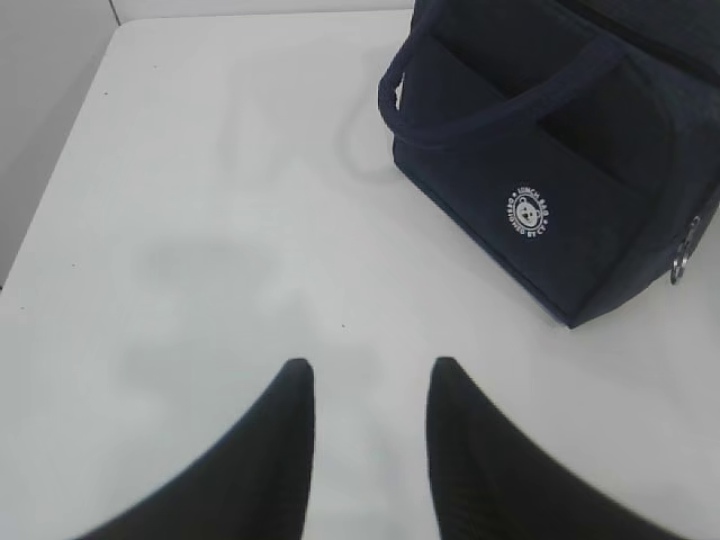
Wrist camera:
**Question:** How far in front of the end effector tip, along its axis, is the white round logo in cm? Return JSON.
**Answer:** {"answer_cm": 25.6}

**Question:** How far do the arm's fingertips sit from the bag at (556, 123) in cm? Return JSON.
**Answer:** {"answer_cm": 25.2}

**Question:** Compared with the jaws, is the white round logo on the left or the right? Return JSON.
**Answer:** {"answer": "right"}

